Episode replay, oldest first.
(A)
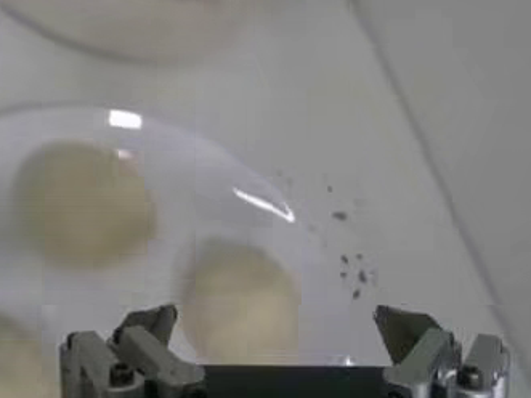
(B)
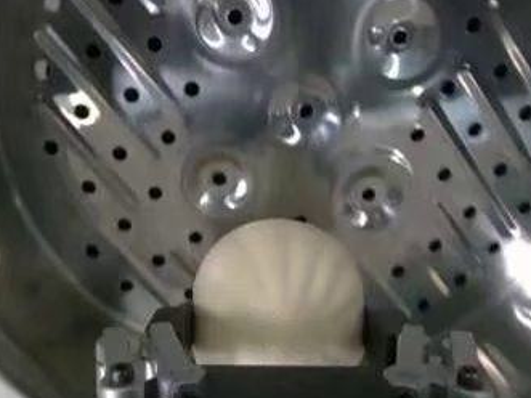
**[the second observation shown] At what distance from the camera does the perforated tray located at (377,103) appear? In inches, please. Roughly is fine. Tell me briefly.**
About 9 inches from the camera.

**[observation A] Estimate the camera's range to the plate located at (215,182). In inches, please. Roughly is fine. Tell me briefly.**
It's roughly 16 inches from the lens.

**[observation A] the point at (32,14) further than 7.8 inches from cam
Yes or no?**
yes

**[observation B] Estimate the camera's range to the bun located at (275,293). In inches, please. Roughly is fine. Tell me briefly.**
9 inches.

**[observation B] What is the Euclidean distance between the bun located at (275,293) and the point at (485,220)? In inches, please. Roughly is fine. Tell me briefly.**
Just about 4 inches.

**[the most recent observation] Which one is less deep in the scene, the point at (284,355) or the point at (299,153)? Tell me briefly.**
Closer: the point at (284,355)

